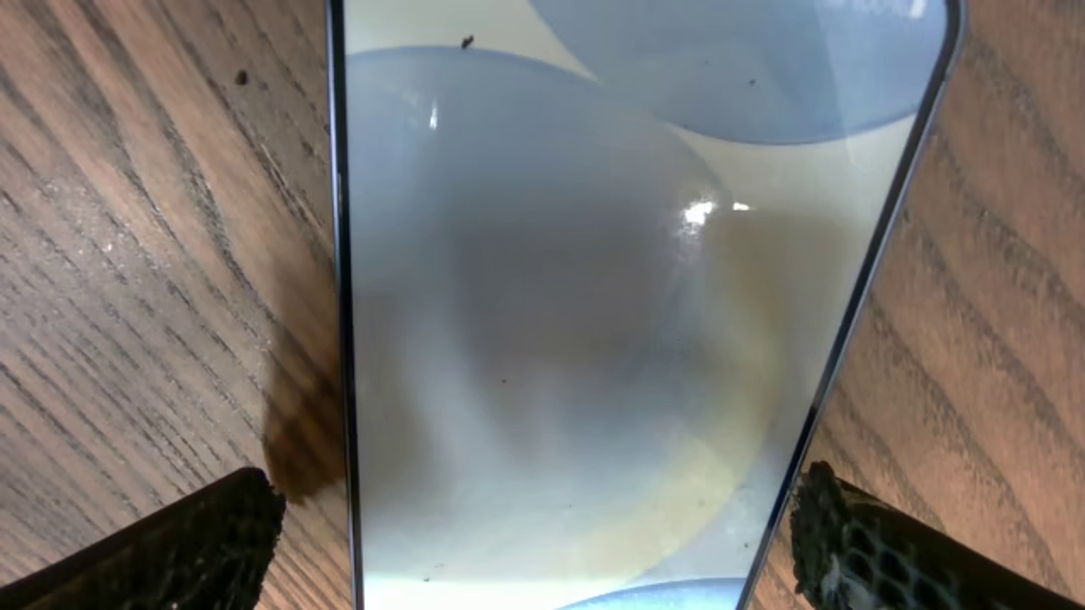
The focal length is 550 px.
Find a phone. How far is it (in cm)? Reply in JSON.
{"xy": [623, 163], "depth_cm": 7.8}
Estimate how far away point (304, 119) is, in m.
0.08
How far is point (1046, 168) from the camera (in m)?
0.08
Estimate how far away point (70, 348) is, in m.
0.09
